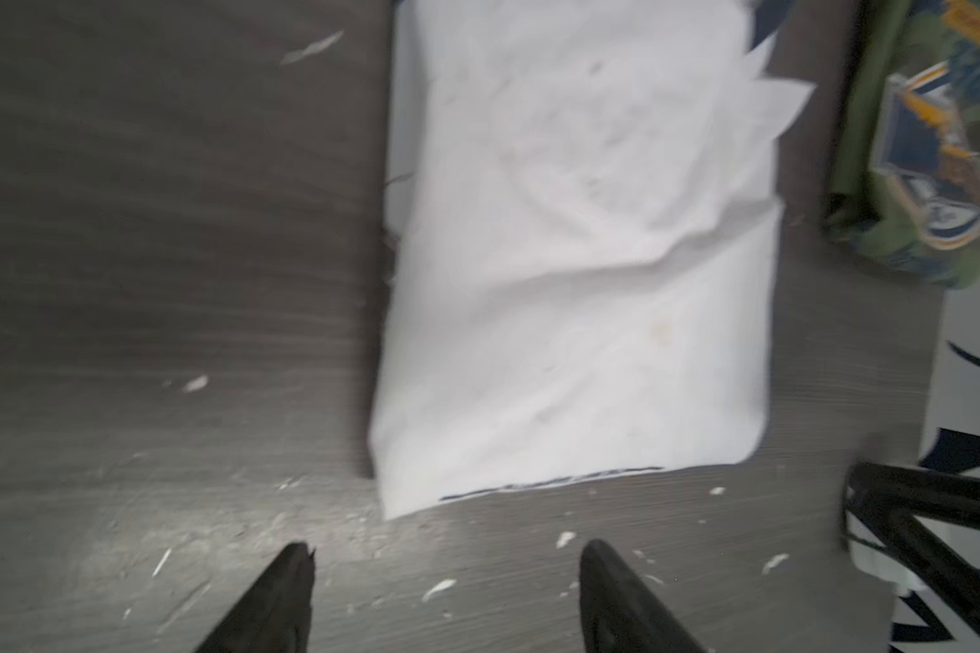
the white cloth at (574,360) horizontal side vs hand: right
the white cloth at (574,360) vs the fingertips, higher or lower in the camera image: higher
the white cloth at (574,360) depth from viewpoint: 17.5 cm
